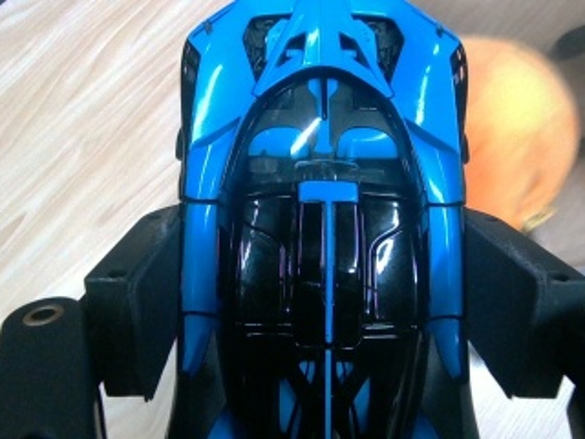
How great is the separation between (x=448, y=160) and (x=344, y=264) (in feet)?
0.109

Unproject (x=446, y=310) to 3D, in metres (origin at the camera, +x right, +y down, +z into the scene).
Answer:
(0.033, 0.019, 0.086)

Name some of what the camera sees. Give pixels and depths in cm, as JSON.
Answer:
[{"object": "glossy blue-and-black toy car", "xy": [322, 172], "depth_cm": 8.6}]

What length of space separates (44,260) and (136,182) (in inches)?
3.52

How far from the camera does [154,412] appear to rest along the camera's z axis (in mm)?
255

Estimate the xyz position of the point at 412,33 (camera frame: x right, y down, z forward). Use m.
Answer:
(0.028, -0.043, 0.093)

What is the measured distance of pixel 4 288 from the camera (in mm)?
287

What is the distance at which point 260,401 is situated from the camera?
3.23 inches

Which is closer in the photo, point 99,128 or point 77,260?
point 77,260

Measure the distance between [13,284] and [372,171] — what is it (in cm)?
30.7

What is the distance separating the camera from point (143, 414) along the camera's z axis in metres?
0.255

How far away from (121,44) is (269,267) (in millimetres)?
351

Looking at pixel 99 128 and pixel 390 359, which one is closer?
pixel 390 359

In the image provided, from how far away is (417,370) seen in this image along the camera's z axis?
0.083 meters

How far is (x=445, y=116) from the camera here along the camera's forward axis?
90 mm

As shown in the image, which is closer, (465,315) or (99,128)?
(465,315)

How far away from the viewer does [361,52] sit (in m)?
0.091

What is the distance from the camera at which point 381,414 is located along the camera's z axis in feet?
0.267
